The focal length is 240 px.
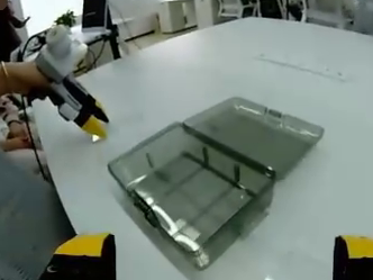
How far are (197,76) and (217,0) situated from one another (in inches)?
136.71

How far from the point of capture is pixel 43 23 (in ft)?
11.429

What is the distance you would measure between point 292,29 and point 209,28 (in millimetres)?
383

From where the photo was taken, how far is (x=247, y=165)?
0.245 m

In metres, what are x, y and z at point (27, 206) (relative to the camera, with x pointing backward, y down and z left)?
(-0.254, 0.087, 0.213)

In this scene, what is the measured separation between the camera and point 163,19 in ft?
14.423

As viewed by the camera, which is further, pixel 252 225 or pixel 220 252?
pixel 252 225

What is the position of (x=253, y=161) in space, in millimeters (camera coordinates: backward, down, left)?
(-237, 22, -68)

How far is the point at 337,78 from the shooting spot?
44.3 centimetres

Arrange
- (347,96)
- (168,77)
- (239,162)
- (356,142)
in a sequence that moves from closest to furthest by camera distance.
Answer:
1. (239,162)
2. (356,142)
3. (347,96)
4. (168,77)

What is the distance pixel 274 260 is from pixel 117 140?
0.309 m

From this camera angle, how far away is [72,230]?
0.283 metres

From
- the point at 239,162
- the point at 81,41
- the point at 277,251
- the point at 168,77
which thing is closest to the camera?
the point at 277,251

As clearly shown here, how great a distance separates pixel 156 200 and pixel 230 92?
0.278 meters

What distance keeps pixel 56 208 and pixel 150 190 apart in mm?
154

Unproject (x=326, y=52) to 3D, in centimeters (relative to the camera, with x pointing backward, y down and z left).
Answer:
(-58.6, -26.5, -41.1)

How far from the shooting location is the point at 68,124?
0.491 meters

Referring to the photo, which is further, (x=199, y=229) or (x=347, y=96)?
(x=347, y=96)

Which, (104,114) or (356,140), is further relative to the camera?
(104,114)

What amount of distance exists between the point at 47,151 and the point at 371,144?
0.565 m

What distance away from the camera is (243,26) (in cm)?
98.6

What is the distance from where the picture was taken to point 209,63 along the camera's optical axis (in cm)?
61.8

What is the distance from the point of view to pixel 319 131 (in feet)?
0.895
